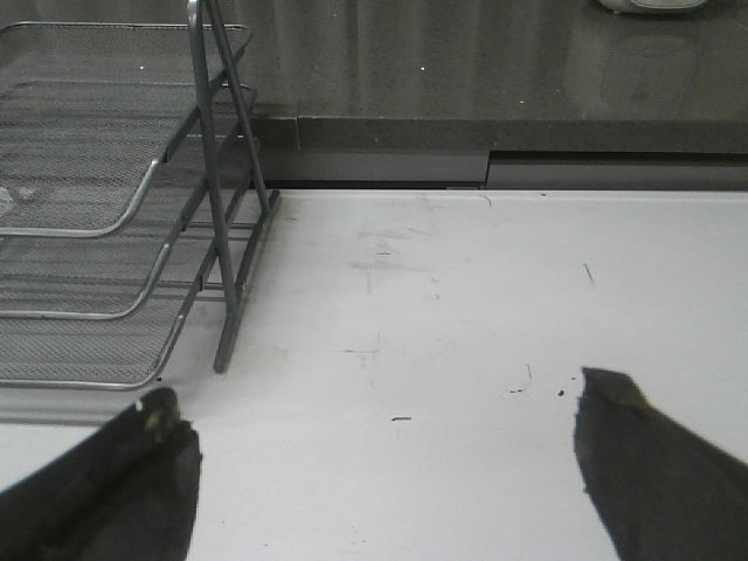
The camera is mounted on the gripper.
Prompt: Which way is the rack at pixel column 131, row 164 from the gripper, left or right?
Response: left

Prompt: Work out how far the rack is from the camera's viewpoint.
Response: ~43.2 centimeters

